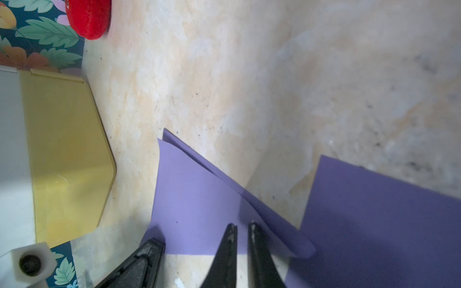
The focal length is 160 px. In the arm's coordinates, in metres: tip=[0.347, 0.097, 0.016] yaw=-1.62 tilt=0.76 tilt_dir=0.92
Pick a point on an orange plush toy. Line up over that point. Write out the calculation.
Orange plush toy: at (88, 13)
Spot straight below the gripper: (244, 227)
Offset right in the picture ≈ -0.211 m
Offset up in the picture ≈ 0.184 m
Picture right, in the arm's axes = (cos(yaw), sin(yaw)) = (cos(-1.62), sin(-1.62)) = (-0.049, -0.999)
Picture up, in the arm's axes = (-sin(yaw), cos(yaw)) = (0.999, -0.049)
Move = offset right · picture right + offset up · picture up = -0.211 · (-0.049, -0.999) + 0.184 · (0.999, -0.049) = (0.194, 0.202) m
Target = tip + move = (0.347, 0.097) + (0.194, 0.202) = (0.541, 0.299) m
Distance to move = √(0.194² + 0.202²) = 0.280 m
Lined up before moving (within 0.02 m)? 0.280 ≥ 0.02, so no
